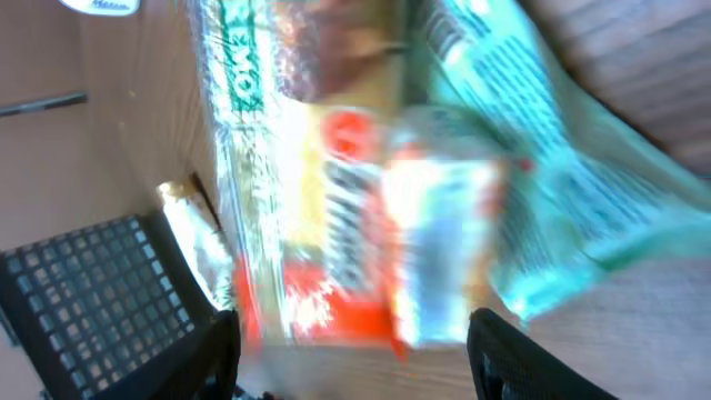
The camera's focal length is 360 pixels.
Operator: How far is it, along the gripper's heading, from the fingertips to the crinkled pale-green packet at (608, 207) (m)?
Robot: ~0.021 m
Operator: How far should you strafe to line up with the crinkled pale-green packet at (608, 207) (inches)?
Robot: 2.9 in to the right
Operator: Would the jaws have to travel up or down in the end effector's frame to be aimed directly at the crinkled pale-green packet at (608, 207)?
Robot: up
